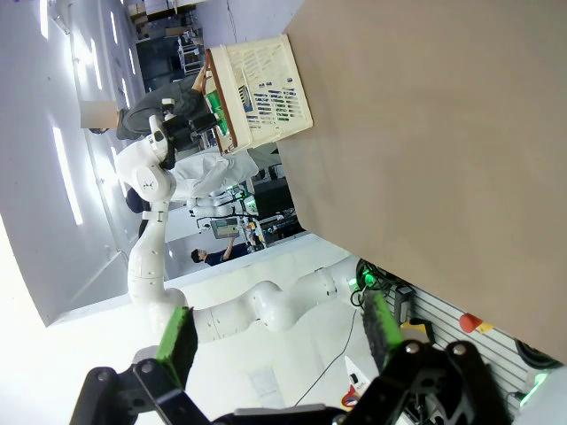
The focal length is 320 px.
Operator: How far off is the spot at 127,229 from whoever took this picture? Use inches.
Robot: About 166.4in.
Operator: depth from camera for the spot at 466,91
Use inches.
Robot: About 12.0in.
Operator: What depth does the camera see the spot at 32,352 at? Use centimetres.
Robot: About 109.9cm.
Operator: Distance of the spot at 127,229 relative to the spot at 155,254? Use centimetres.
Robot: About 385.2cm.
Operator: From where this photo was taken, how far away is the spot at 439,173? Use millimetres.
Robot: About 401mm.
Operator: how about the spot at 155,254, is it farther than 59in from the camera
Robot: No.
